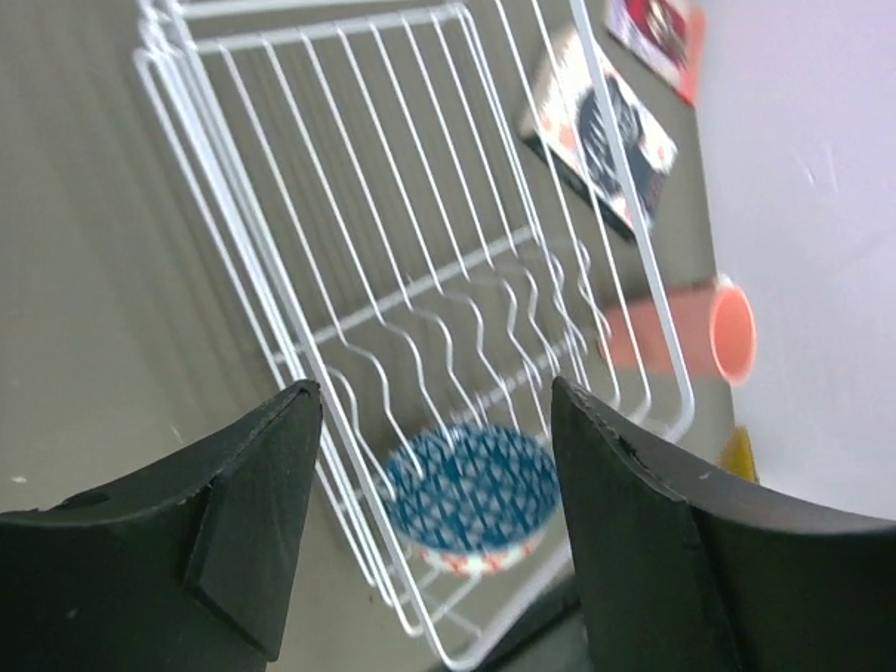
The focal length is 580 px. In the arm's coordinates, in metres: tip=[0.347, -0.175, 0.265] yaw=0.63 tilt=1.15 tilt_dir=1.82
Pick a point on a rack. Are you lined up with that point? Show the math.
Rack: at (408, 256)
Going straight down, the gripper lands at: (174, 396)
Gap right in the picture ≈ 0.166 m
Gap up in the picture ≈ 0.108 m
Picture right, in the arm's axes = (cos(yaw), sin(yaw)) = (cos(0.63), sin(0.63)) = (0.808, 0.589)
Picture up, in the arm's axes = (-sin(yaw), cos(yaw)) = (-0.589, 0.808)
Move = gap right × picture right + gap up × picture up = 0.166 × (0.808, 0.589) + 0.108 × (-0.589, 0.808) = (0.071, 0.185) m
Goal = tip + move = (0.347, -0.175) + (0.071, 0.185) = (0.418, 0.010) m
Distance to move = √(0.071² + 0.185²) = 0.198 m
Lined up (within 0.02 m)? 0.198 ≥ 0.02, so no
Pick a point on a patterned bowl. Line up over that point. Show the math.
Patterned bowl: at (479, 508)
Going straight down, the gripper lands at: (174, 396)
Gap right in the picture ≈ 0.170 m
Gap up in the picture ≈ -0.072 m
Picture right, in the arm's axes = (cos(yaw), sin(yaw)) = (cos(0.63), sin(0.63)) = (0.808, 0.589)
Picture up, in the arm's axes = (-sin(yaw), cos(yaw)) = (-0.589, 0.808)
Move = gap right × picture right + gap up × picture up = 0.170 × (0.808, 0.589) + (-0.072) × (-0.589, 0.808) = (0.180, 0.042) m
Goal = tip + move = (0.347, -0.175) + (0.180, 0.042) = (0.527, -0.133) m
Distance to move = √(0.180² + 0.042²) = 0.185 m
Lined up before moving (within 0.02 m)? 0.185 ≥ 0.02, so no
